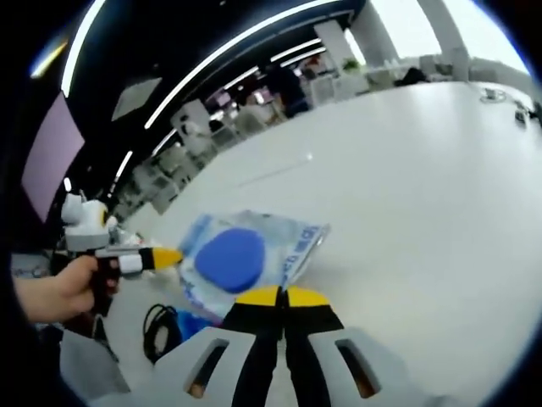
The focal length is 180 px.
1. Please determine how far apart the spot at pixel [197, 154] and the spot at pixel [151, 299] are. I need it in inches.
That's roughly 137.6 inches.
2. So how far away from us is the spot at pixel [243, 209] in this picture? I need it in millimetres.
Looks like 367 millimetres.
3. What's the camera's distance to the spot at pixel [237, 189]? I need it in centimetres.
The camera is 46.8 centimetres from the spot at pixel [237, 189].
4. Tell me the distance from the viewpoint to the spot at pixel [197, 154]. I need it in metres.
The camera is 3.234 metres from the spot at pixel [197, 154].
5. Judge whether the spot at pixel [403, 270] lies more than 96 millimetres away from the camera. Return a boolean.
true
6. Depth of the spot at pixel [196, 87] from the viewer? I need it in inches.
147.9 inches or so.
